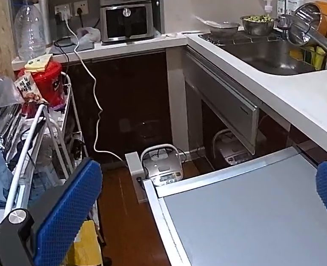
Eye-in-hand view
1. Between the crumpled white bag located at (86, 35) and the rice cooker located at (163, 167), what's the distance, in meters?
Approx. 0.807 m.
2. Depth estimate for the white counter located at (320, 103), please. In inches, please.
Approx. 21.7 in.
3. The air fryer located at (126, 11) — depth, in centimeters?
Approx. 109.7 cm.
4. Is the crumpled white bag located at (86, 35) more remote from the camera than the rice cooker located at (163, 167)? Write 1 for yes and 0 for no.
0
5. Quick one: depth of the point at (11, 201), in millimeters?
Approx. 412 mm.
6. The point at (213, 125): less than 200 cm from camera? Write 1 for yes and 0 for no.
1
